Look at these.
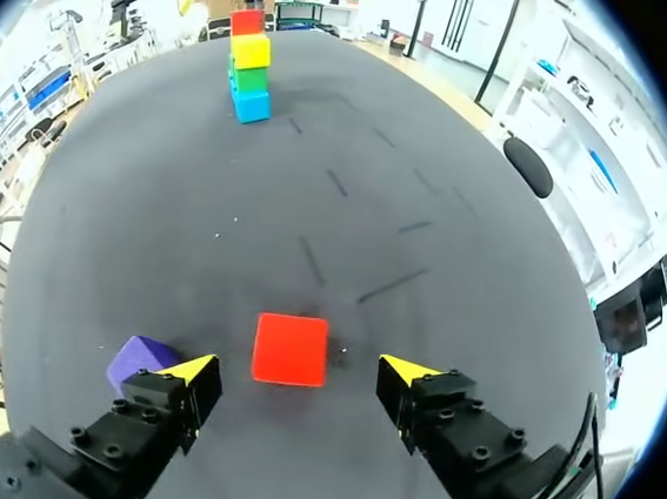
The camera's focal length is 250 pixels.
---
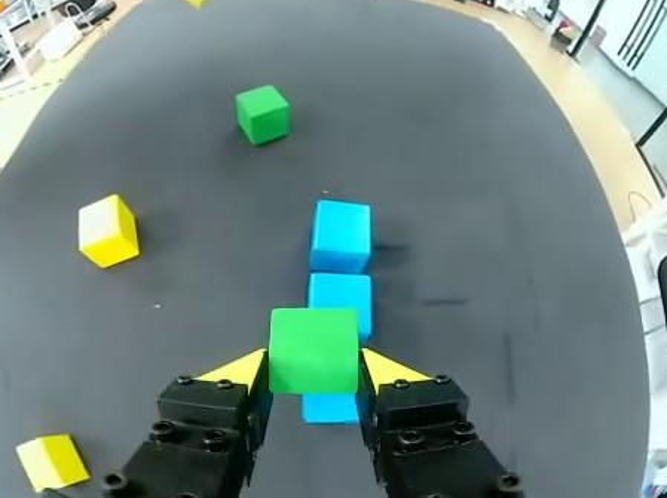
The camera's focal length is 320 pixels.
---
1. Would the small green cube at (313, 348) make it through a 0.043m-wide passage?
Yes
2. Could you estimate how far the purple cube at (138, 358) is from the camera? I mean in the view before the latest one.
From the lens, the purple cube at (138, 358) is about 0.092m away.
